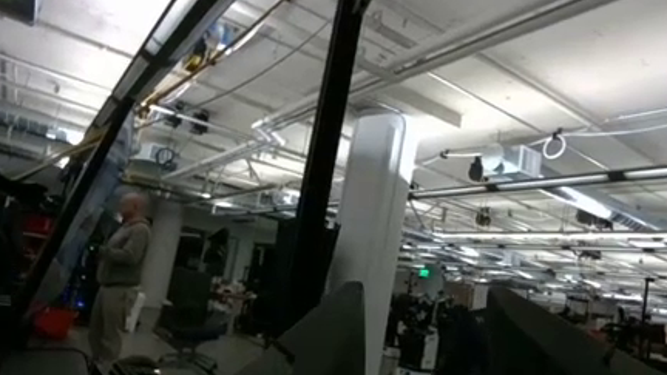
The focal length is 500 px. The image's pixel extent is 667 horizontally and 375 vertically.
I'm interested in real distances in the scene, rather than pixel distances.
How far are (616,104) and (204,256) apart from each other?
3722 mm

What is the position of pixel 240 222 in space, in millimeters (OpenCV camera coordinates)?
(-887, 349, 4928)

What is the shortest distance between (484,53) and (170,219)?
3.266 meters

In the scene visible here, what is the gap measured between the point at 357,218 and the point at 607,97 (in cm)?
193.8

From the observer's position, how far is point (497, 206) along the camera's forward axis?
16.643 feet

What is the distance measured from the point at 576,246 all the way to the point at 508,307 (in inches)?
208.79

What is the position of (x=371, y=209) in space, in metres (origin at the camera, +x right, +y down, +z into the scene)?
(0.283, 0.161, 3.659)

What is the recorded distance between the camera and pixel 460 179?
16.388 feet

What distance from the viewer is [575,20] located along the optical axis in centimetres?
267.7

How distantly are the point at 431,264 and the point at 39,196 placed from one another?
4.205m

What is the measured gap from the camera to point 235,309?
4.645m

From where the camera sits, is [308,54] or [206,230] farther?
[206,230]

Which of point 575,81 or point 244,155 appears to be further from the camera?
point 244,155

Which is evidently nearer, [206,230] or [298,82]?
[298,82]

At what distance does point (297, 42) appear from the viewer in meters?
3.409

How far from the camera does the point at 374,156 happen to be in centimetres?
378.1

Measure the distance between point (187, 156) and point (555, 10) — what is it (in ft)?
12.206

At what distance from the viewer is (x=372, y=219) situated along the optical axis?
362.4cm

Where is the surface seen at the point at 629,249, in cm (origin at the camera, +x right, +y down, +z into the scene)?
(290.0, 60.0, 459.3)

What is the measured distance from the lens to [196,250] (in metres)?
4.844

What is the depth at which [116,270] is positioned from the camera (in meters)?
3.429
